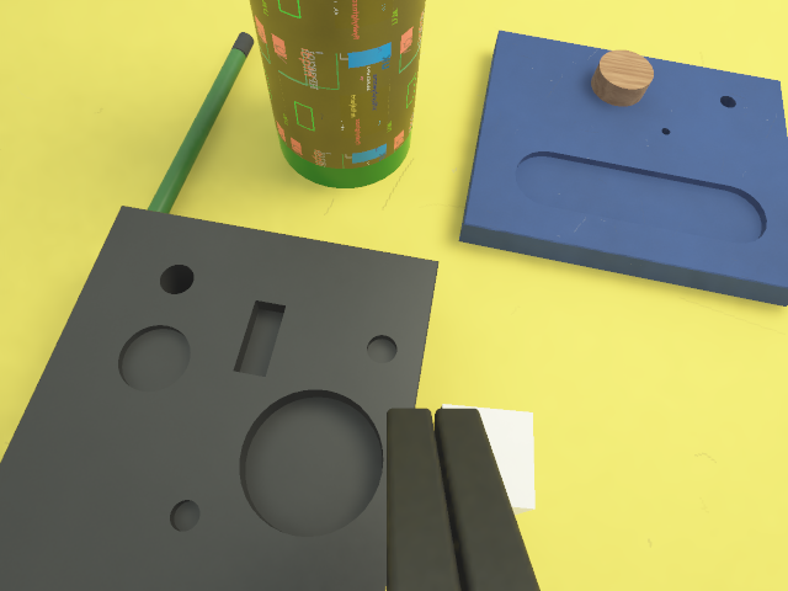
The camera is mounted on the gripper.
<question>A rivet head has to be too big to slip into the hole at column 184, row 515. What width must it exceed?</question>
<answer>0.009 metres</answer>
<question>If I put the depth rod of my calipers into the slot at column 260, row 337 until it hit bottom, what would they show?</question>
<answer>0.007 metres</answer>
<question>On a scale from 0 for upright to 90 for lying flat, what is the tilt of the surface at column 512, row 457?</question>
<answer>90°</answer>
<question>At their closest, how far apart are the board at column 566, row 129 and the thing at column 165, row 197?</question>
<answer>0.128 metres</answer>
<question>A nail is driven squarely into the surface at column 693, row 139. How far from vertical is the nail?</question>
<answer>0°</answer>
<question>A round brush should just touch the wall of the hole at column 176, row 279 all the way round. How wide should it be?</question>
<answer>0.012 metres</answer>
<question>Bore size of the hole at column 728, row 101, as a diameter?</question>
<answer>0.008 metres</answer>
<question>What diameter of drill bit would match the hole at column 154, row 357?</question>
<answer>0.023 metres</answer>
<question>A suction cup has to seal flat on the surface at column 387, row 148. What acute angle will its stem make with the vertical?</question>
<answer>90°</answer>
